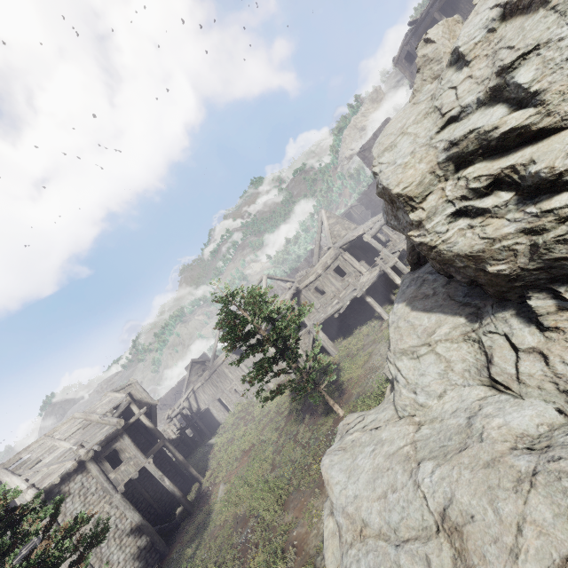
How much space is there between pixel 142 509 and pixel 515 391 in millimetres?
25577

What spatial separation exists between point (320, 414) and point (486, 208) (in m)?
12.9

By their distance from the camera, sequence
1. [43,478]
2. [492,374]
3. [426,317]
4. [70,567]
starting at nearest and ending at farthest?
1. [492,374]
2. [426,317]
3. [70,567]
4. [43,478]

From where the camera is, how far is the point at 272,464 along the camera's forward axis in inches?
563

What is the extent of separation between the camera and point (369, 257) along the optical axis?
2278 centimetres

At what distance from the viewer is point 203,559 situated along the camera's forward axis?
39.9 ft

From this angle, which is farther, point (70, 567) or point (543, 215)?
point (70, 567)

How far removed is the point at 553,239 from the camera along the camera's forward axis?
3.69m

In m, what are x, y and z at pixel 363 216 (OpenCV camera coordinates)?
(19.60, -16.53, 70.06)

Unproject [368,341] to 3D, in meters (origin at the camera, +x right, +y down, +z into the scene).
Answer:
(5.19, 3.51, 17.41)

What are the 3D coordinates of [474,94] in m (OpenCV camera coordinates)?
(2.75, -2.74, 4.11)

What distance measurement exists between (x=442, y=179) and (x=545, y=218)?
1623 millimetres

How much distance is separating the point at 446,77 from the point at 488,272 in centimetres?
333

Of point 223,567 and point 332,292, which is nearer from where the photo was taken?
point 223,567

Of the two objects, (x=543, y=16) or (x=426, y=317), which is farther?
(x=426, y=317)

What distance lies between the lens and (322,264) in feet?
70.1

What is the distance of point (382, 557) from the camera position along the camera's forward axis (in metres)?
4.61

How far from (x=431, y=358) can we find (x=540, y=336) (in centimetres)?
213

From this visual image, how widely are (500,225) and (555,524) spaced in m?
3.66

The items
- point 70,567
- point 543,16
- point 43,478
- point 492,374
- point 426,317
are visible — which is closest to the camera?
point 543,16

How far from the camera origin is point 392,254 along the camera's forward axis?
19.9m

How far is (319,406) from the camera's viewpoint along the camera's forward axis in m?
15.5

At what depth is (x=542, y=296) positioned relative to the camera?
170 inches
